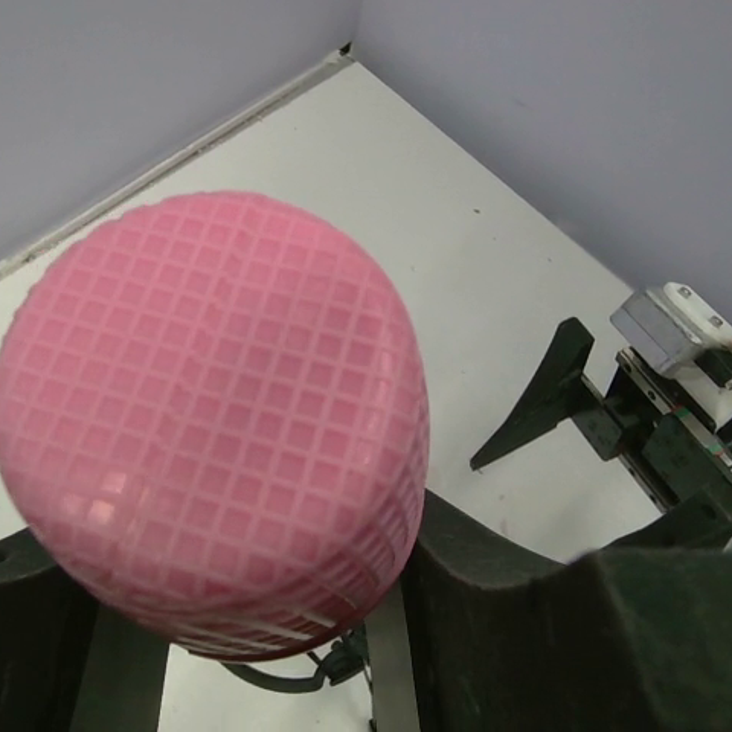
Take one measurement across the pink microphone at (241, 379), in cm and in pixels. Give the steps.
True span ~ 5.0 cm
Opposite edges: (119, 609), (326, 222)
Apparent span = sqrt((326 - 119)**2 + (609 - 222)**2) = 439 px
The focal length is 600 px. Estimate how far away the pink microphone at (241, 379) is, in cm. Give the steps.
Distance from the camera = focal length * true span / apparent span = 600 * 5.0 / 439 = 6.8 cm
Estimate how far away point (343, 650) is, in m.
0.255
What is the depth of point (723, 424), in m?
0.327
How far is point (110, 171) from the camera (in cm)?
67.5
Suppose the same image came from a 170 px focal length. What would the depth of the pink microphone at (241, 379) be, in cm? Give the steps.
Distance from the camera = focal length * true span / apparent span = 170 * 5.0 / 439 = 1.9 cm
